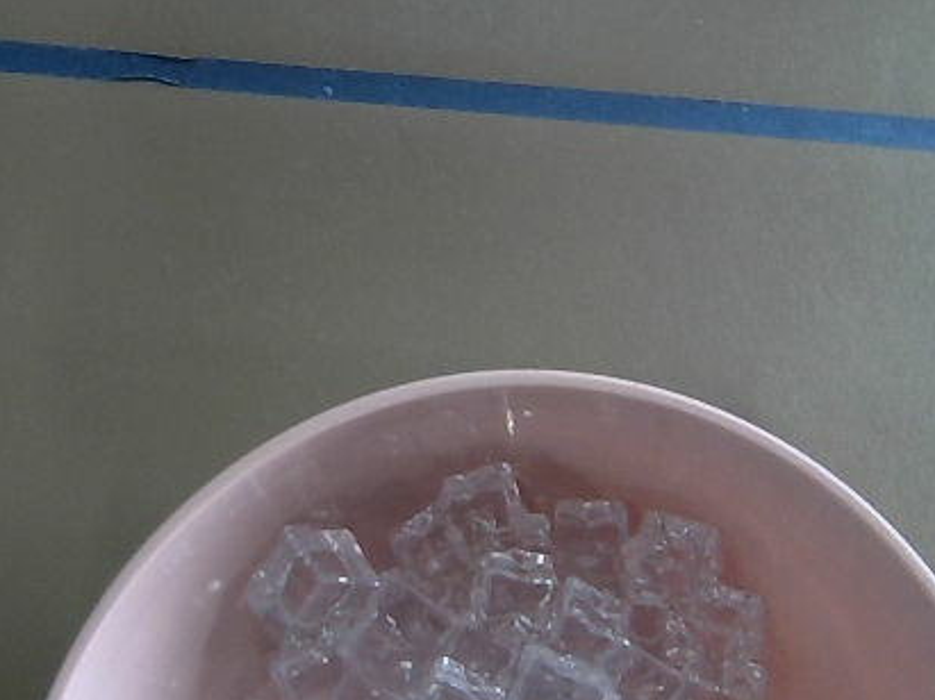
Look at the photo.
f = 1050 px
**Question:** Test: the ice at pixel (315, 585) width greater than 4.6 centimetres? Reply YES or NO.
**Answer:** NO.

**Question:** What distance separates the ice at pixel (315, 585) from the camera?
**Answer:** 26.7 centimetres.

